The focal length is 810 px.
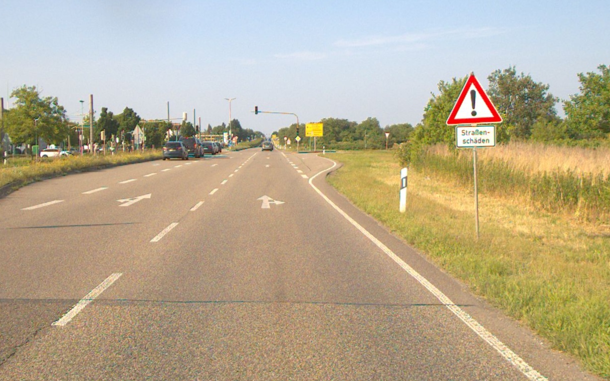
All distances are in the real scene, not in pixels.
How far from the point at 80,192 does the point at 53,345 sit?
1847 cm

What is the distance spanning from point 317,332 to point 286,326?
30 centimetres

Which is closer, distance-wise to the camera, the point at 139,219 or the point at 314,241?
the point at 314,241

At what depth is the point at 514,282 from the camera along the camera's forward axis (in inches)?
326

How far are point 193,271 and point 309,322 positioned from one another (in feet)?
9.72

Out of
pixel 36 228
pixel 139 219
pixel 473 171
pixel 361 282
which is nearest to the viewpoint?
pixel 361 282

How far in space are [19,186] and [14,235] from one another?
13693mm

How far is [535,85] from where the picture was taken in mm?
58102

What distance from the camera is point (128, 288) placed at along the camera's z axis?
8.40 m

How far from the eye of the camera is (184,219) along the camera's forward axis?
15.8m

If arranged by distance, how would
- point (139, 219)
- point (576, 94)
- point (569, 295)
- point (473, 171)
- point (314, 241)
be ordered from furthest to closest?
point (576, 94), point (473, 171), point (139, 219), point (314, 241), point (569, 295)

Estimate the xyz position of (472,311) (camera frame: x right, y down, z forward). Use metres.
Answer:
(1.52, 1.05, 7.54)

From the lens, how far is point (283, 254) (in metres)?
11.1

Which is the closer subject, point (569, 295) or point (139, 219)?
point (569, 295)

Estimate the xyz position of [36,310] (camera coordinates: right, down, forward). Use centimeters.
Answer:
(-238, 101, 715)

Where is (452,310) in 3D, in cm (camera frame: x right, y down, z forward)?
(136, 105, 761)

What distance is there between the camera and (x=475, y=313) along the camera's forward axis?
297 inches

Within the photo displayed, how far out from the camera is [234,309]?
7330 millimetres

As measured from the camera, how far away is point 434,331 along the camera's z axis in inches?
267

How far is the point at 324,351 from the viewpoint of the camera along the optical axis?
236 inches

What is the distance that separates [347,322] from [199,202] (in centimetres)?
1363

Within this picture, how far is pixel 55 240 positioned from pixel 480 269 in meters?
6.42

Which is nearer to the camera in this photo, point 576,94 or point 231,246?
point 231,246
